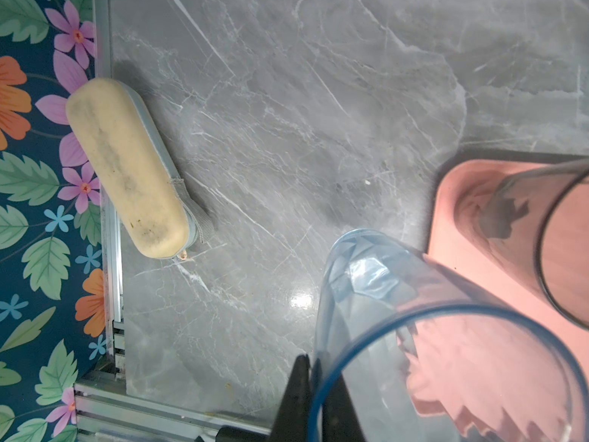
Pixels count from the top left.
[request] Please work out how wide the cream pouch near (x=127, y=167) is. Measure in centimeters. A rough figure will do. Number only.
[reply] 7
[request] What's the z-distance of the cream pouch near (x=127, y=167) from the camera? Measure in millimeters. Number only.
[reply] 254
